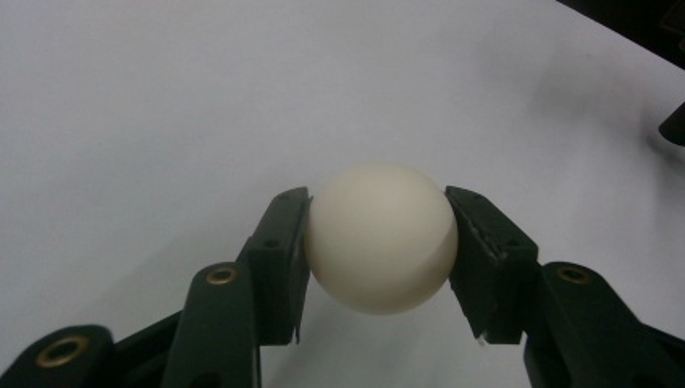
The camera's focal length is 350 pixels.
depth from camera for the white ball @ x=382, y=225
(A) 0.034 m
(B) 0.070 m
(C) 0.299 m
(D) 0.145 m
(B) 0.070 m
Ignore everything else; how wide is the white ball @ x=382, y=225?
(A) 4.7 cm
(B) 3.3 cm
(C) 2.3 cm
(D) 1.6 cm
(B) 3.3 cm
